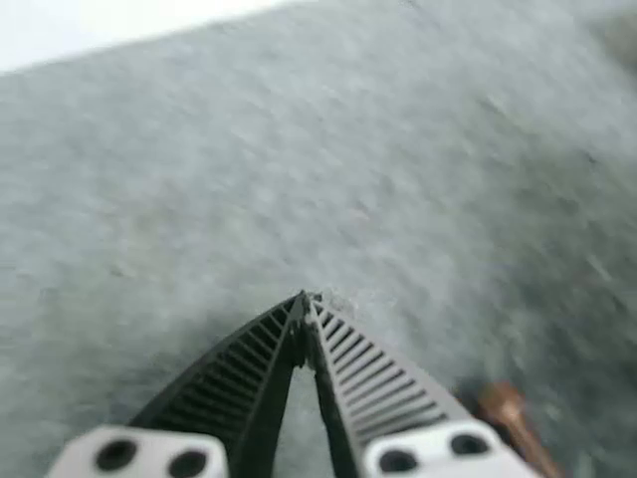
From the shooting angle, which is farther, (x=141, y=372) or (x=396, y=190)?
(x=396, y=190)

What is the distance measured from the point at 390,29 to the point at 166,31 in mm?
170

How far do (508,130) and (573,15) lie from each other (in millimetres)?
116

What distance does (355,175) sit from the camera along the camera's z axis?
0.235 metres

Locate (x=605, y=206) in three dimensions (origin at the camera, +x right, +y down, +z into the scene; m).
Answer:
(0.129, -0.015, 0.203)

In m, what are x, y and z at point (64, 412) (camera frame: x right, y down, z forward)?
(-0.104, 0.071, 0.185)

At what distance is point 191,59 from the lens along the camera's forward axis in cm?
31.9

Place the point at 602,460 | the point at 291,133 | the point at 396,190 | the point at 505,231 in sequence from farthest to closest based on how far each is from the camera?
1. the point at 291,133
2. the point at 396,190
3. the point at 505,231
4. the point at 602,460

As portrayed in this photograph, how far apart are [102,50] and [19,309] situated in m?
0.220

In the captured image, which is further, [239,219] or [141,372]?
[239,219]

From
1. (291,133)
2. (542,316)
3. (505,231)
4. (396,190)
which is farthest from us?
(291,133)

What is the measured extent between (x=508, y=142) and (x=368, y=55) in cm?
11.2

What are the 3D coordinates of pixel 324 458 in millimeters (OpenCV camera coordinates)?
(2, 78, 161)

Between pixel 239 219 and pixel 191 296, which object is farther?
pixel 239 219

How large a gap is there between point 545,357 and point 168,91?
0.882ft

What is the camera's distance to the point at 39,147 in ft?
0.939

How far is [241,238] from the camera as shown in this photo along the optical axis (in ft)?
0.730

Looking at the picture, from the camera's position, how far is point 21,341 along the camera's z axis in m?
0.207

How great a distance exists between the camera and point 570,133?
0.756ft

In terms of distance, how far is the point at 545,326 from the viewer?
17.7cm

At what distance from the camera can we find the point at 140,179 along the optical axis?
0.256m

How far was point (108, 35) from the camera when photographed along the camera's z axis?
1.122ft

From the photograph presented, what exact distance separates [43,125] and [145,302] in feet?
0.561
